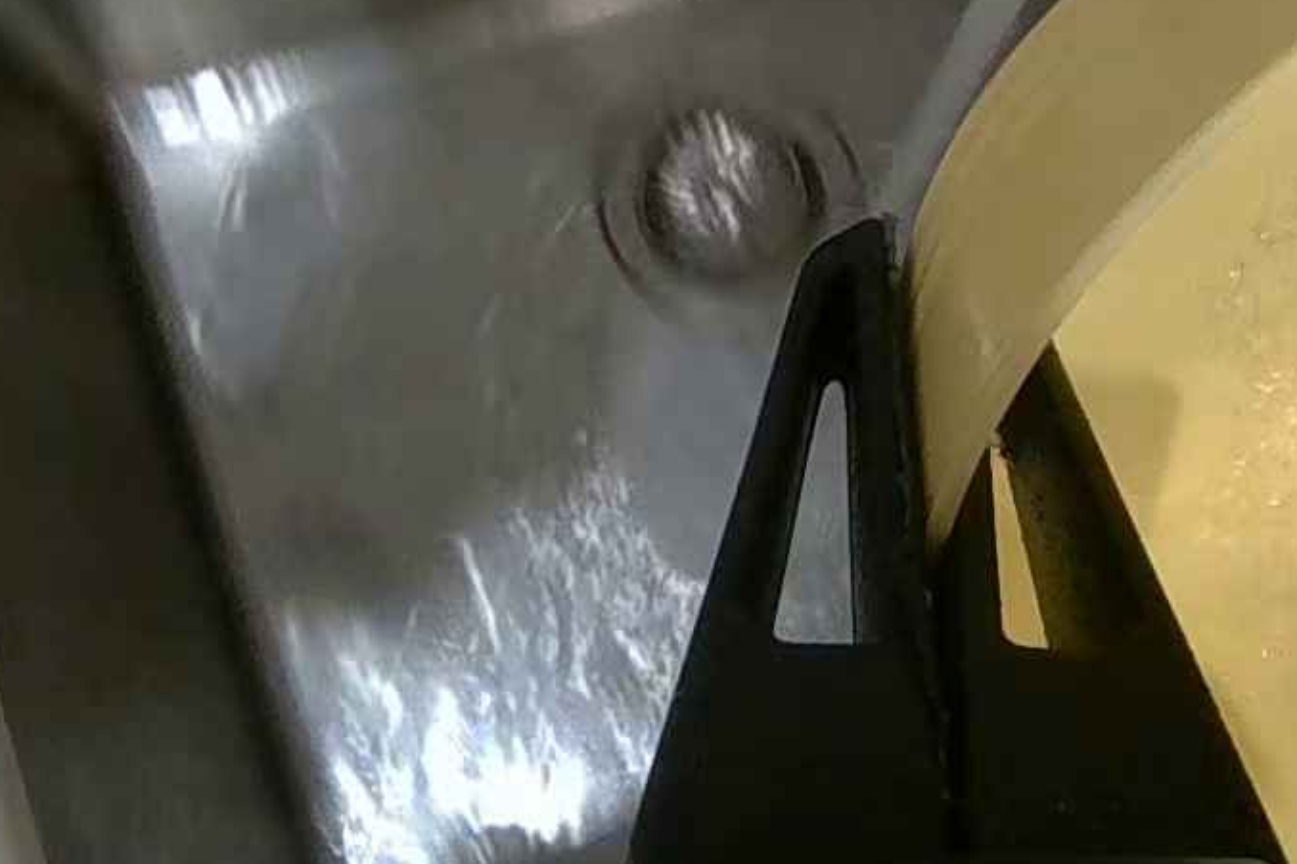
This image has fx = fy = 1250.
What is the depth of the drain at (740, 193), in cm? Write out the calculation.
Actual size ≈ 11.4 cm
Edge pixels: (600, 196), (856, 191)
Apparent size = √((856 − 600)² + (196 − 191)²) = 256 px
Depth = focal length × actual size / apparent size = 1250 × 11.4 / 256 = 55.7 cm
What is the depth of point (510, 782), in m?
0.484
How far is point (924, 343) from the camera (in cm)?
11.2
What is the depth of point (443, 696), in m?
0.490
